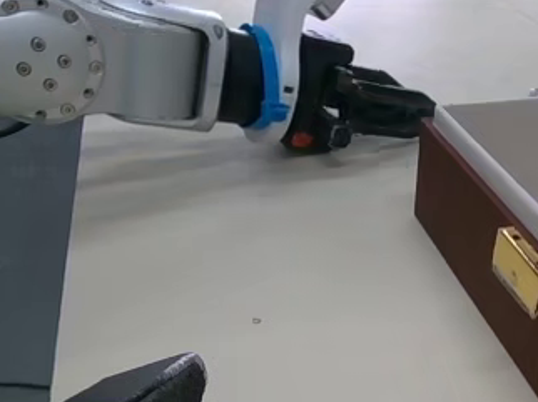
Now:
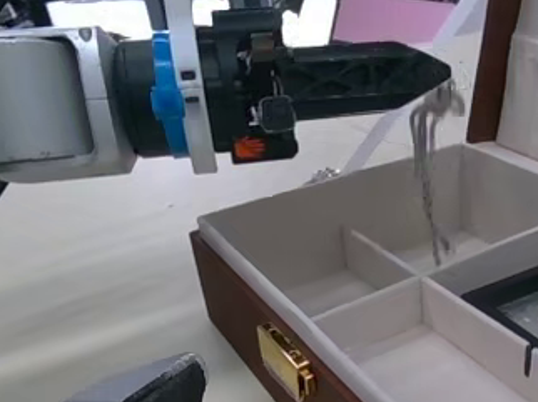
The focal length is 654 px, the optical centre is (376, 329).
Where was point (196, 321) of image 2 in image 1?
[401, 214]
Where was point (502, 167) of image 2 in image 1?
out of view
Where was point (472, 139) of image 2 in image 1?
out of view
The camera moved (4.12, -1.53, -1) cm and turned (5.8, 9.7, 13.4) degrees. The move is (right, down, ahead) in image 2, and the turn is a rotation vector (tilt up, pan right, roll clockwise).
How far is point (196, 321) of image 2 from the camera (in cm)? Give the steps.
Same point in image 1: (401, 214)
Lens distortion: small
Corrected for the turn = (401, 214) rotated by (-5.8, -9.7, -13.4) degrees = (271, 290)
Shift in x = 271 - 196 = 75 px
Pixels from centre = 271 - 376 = -105 px
Depth = (focal length · move right - pixels from centre · move ahead) / shift = (654 · 4.12 - (-105) · (-1)) / 75 = (2694.48 - 105) / 75 = 2589.48 / 75 = 34.5 cm
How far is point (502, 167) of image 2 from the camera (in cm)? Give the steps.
Same point in image 1: out of view, so can't triangulate
Depth by eye ≈ 35.1 cm
